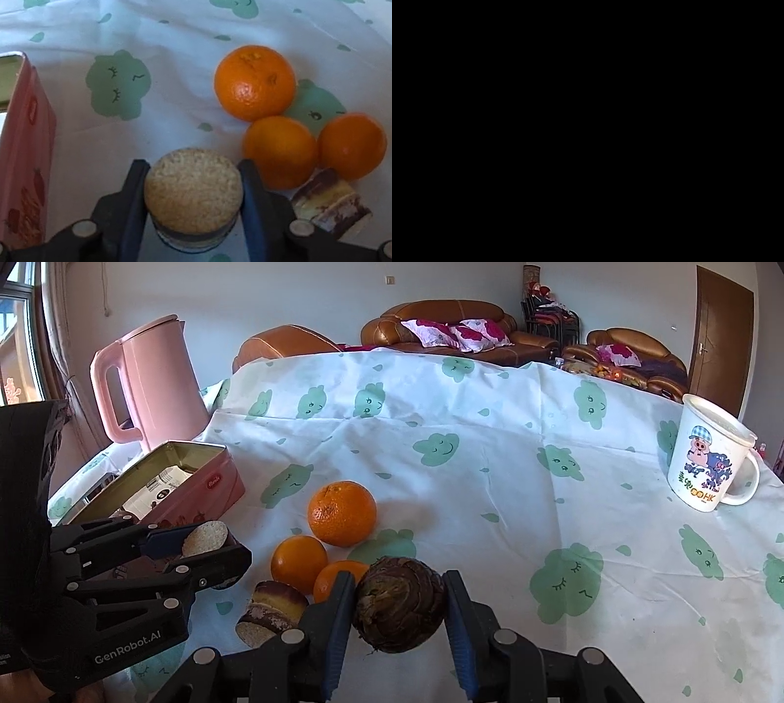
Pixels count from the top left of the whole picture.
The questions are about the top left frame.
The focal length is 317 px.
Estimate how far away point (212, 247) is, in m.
0.11
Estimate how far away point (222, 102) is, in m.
0.18
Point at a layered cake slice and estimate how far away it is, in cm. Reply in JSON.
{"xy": [332, 203], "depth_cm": 11.1}
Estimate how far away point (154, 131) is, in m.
0.17
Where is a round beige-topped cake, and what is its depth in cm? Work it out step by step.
Position in the image: (193, 191)
Endpoints: (144, 191), (242, 191)
Span in pixels = 242 - 144 = 98 px
Physical span ≈ 3.3 cm
Distance = focal length * physical span / span in pixels = 317 * 3.3 / 98 = 10.7 cm
